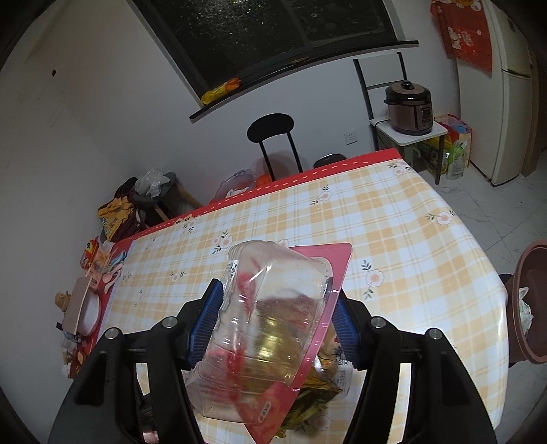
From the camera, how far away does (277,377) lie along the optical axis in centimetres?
8.9

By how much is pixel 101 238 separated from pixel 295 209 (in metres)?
1.210

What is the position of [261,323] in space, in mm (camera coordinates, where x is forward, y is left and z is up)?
(102, 5, -51)

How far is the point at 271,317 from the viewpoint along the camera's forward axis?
104 mm

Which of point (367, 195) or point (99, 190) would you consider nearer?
point (367, 195)

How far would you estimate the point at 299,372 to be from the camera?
0.290 ft

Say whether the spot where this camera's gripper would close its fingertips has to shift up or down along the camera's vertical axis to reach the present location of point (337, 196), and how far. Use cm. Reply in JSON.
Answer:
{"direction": "up", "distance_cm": 10.5}

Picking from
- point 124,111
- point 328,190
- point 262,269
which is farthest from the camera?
point 124,111

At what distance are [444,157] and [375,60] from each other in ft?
2.517

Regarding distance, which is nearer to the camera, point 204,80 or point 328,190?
point 328,190

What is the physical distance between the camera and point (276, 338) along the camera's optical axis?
0.326ft

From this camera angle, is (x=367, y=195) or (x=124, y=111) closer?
(x=367, y=195)

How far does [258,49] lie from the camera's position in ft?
3.010

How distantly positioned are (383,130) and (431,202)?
0.951 metres

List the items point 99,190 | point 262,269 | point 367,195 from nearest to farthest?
point 262,269 → point 367,195 → point 99,190

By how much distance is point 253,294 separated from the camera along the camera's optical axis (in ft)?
0.352

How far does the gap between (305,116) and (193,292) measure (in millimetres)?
1164

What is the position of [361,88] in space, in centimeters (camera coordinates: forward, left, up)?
(101.4, -55.4, 86.1)

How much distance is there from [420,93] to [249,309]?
1.193 m

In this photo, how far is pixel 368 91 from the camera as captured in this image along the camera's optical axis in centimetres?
101.6

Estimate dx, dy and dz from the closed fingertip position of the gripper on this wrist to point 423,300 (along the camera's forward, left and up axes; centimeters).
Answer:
(10.7, -22.1, -7.1)

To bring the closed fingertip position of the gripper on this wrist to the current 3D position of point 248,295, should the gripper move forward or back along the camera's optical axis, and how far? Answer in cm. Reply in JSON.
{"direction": "back", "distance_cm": 2.2}

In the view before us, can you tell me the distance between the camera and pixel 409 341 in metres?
0.062

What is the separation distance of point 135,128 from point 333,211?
1.376m

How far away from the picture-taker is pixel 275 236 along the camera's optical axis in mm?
454

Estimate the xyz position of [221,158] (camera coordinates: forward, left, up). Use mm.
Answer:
(1320, 335, 457)

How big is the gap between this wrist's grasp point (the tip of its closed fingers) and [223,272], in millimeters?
348
